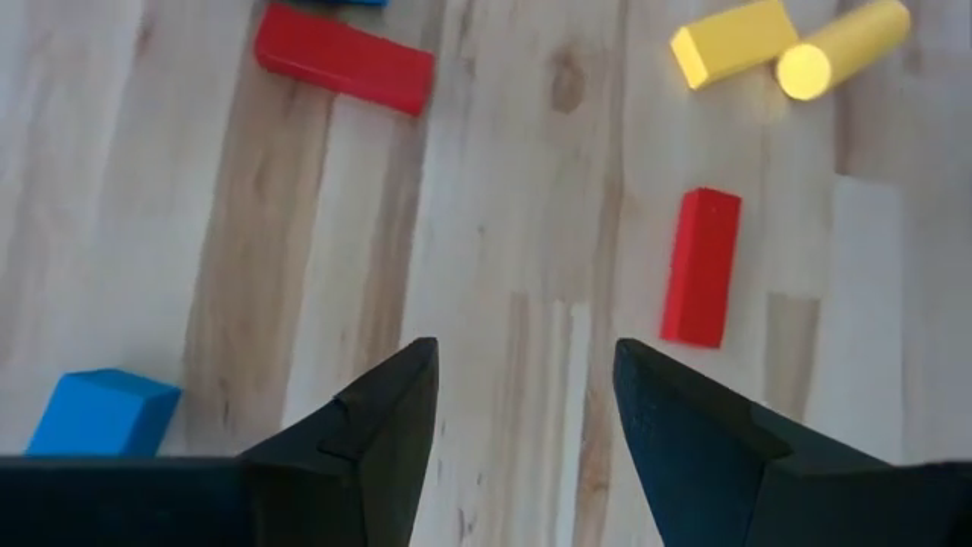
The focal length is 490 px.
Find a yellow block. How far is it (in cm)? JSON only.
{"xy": [740, 37], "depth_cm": 25.4}
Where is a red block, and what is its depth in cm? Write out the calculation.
Pixel: (696, 301)
Edges: (690, 344), (714, 189)
Size in pixels = √((714 - 690)² + (344 - 189)²) = 157 px
Physical size ≈ 7.7 cm
Depth = focal length · physical size / size in pixels = 490 · 7.7 / 157 = 24.0 cm
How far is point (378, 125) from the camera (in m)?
0.23
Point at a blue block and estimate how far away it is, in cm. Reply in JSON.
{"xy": [110, 411], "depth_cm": 17.2}
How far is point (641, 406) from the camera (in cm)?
9.2
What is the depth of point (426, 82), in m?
0.22
